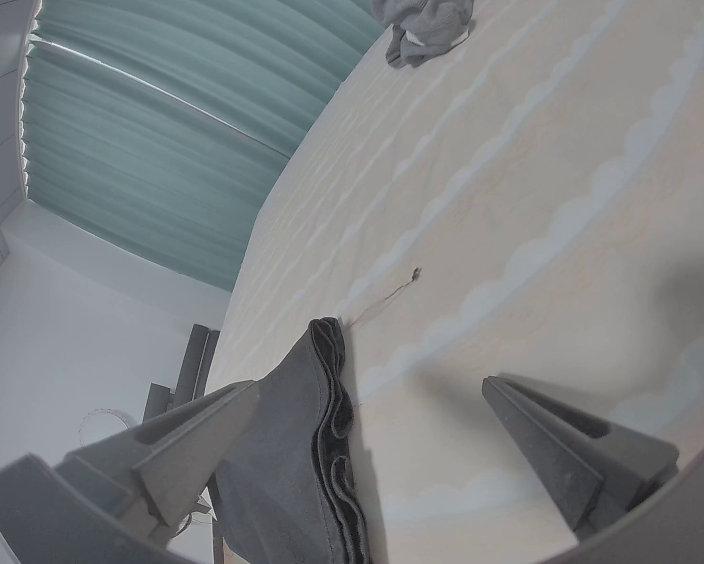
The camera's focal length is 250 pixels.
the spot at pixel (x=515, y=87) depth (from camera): 12.0 centimetres
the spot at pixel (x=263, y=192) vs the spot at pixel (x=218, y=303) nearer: The spot at pixel (x=263, y=192)
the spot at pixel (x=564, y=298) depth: 7.7 centimetres
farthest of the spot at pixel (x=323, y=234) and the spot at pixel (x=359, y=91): The spot at pixel (x=359, y=91)
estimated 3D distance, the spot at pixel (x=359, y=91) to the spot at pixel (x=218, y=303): 237.9 centimetres
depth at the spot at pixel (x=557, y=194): 8.8 centimetres
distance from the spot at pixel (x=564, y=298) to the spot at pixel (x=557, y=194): 5.0 centimetres
